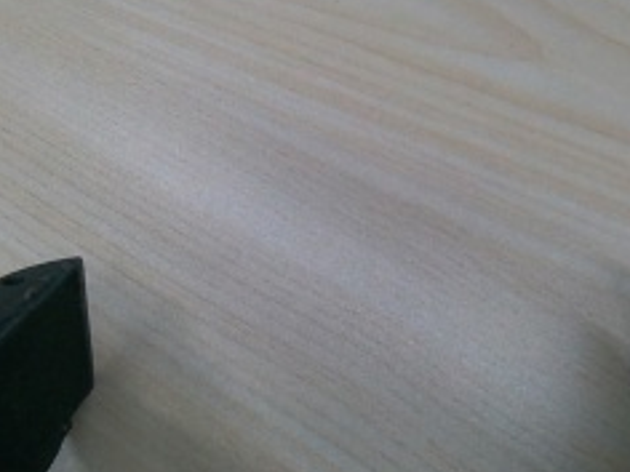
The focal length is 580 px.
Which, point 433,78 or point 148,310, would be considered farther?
point 433,78

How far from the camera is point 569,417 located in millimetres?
97

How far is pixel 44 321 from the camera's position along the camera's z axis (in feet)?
0.229

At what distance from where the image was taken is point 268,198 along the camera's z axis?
4.50 inches

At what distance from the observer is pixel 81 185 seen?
0.378 feet

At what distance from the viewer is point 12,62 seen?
0.129m

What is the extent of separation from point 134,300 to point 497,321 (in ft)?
0.214

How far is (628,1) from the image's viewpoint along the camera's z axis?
5.52 inches

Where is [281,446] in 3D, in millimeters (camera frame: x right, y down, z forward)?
(-5, 34, 94)

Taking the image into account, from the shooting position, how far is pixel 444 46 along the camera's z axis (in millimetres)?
133

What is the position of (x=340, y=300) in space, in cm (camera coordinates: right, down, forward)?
(0.5, 1.2, 10.5)

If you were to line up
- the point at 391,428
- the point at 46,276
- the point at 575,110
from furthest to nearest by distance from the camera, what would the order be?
the point at 575,110
the point at 391,428
the point at 46,276

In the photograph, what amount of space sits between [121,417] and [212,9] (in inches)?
3.71

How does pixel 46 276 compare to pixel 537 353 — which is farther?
pixel 537 353

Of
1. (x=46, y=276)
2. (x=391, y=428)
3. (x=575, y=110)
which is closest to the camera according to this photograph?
(x=46, y=276)

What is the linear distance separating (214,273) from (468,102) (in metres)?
0.066

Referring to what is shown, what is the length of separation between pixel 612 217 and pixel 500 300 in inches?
1.17

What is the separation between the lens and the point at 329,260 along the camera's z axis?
0.109m

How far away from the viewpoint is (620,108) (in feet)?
0.412

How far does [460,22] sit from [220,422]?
0.103m

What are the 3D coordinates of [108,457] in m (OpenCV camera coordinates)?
(-0.033, 0.036, 0.093)

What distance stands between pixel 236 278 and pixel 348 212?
0.025 metres

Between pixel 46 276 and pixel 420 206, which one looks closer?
pixel 46 276
